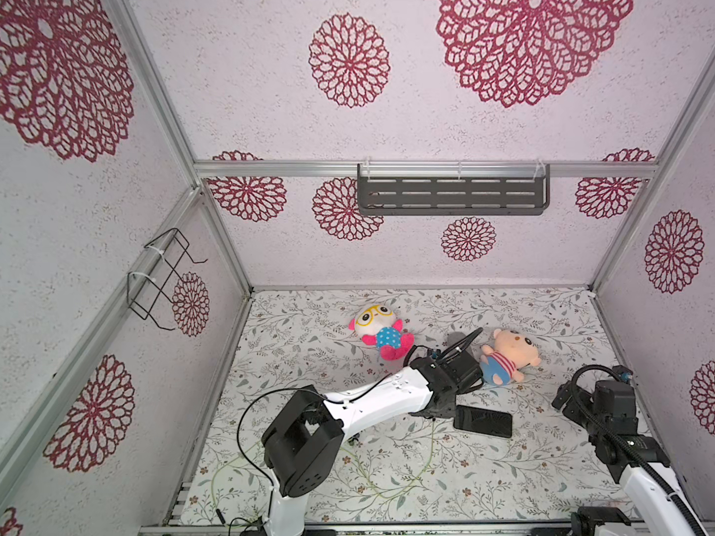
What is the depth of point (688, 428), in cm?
88.4
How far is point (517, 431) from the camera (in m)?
0.92
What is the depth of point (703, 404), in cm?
84.5
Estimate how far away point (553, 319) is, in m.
1.16
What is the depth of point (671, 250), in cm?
94.7
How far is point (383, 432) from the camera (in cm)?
91.7
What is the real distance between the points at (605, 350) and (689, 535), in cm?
68.6
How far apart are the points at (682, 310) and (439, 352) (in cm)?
62.3
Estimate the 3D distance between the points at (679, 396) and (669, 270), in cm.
31.9
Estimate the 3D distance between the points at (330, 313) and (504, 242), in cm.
59.3
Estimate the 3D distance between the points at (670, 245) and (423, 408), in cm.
80.5
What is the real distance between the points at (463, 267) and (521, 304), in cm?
22.4
